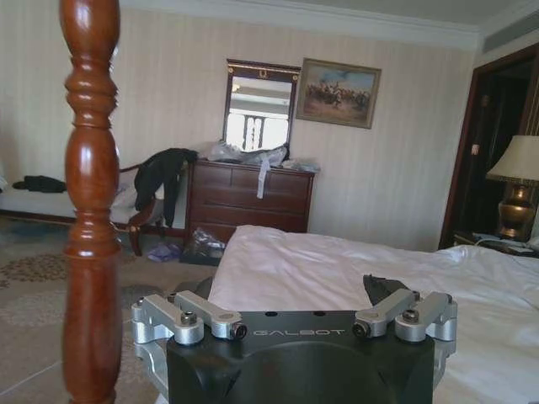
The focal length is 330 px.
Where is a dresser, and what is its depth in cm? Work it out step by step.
Location: (249, 198)
Edges: (187, 199), (309, 209)
Size in the image = √((309 − 187)² + (209 − 199)²) = 122 px
Real size ≈ 116.6 cm
Distance from the camera = focal length × real size / size in the image = 330 × 116.6 / 122 = 315.4 cm
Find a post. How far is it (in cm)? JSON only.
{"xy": [90, 202], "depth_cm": 53.5}
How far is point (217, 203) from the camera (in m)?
3.146
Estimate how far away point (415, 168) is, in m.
3.633
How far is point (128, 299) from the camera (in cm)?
207.4
